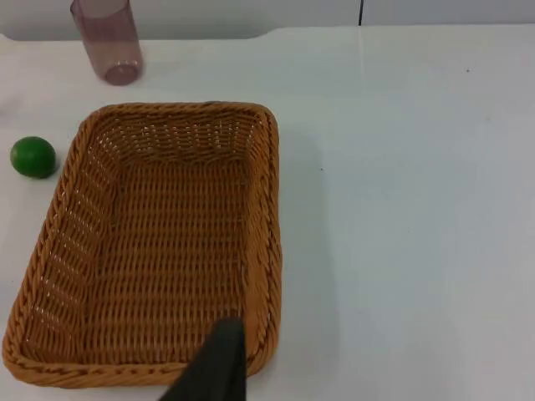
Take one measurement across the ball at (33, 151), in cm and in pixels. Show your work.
True span ≈ 4.4 cm
Opposite edges: (33, 136), (33, 178)
Apparent span = 178 - 136 = 42 px
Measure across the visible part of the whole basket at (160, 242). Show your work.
True span ≈ 19.8 cm
Opposite edges: (34, 248), (281, 253)
Apparent span = √((281 - 34)² + (253 - 248)²) = 247 px
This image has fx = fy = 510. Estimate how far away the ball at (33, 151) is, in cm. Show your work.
Distance from the camera = focal length × true span / apparent span = 510 × 4.4 / 42 = 53.4 cm
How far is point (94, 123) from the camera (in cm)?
51.3
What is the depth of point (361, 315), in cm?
43.4
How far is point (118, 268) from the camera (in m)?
0.466
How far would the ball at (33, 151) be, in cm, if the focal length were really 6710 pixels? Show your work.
Distance from the camera = focal length × true span / apparent span = 6710 × 4.4 / 42 = 703.0 cm
